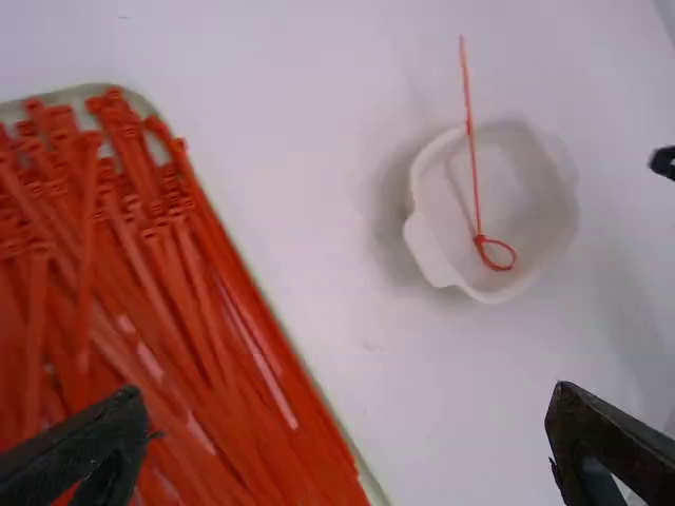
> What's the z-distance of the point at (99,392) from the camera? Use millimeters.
214 mm
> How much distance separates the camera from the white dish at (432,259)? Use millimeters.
307 mm
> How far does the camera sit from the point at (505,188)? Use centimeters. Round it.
42 cm
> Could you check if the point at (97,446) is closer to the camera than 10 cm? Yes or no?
yes
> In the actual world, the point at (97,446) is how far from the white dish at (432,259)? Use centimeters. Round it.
26 cm
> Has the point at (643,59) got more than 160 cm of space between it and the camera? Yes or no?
no
